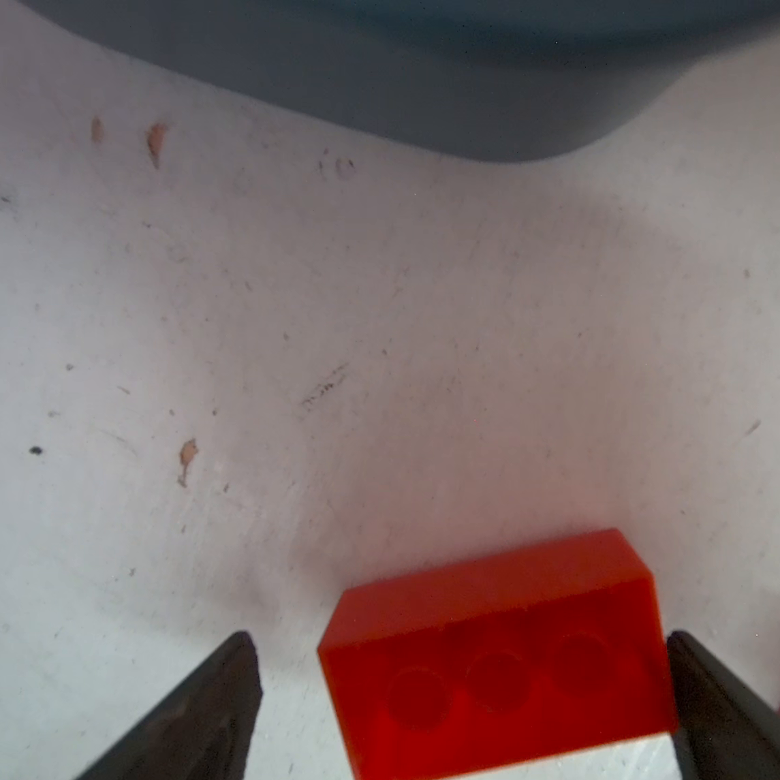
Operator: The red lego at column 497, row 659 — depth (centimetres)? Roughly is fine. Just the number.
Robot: 9
